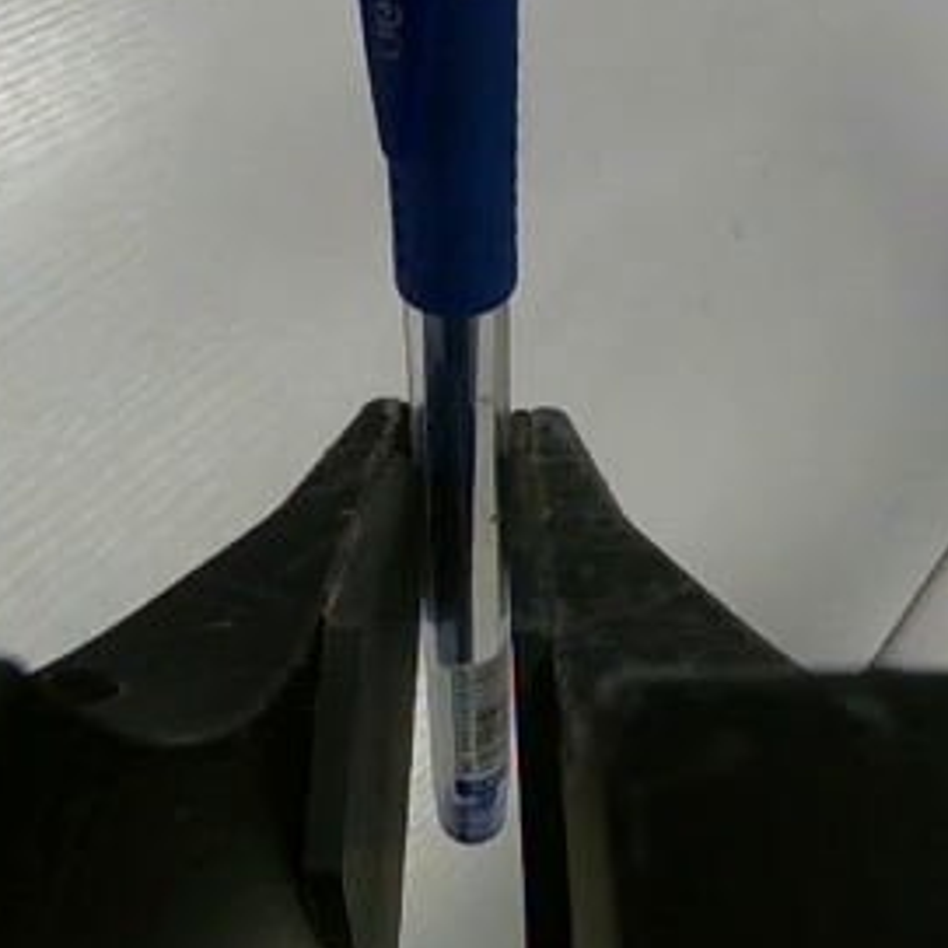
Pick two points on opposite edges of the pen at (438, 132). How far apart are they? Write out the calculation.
True size ≈ 1.0 cm
Edges: (377, 133), (514, 131)
Apparent size = √((514 − 377)² + (133 − 131)²) = 137 px
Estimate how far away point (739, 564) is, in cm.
44.7
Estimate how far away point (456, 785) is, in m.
0.153
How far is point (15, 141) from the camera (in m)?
0.352
